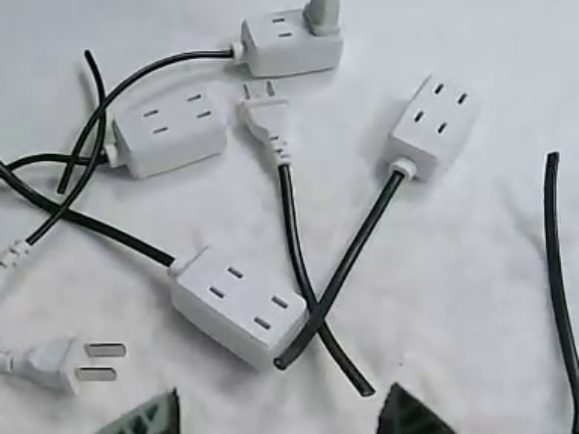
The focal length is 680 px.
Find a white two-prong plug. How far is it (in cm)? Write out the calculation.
Pixel: (59, 365)
Opposite edges: (57, 339), (57, 389)
Size in the image = 389 − 339 = 50 px
Real size ≈ 1.7 cm
Distance from the camera = focal length × real size ÷ size in the image = 680 × 1.7 ÷ 50 = 23.1 cm
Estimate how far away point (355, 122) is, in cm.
28.5
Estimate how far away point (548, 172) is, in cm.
27.5
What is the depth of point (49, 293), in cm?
25.6
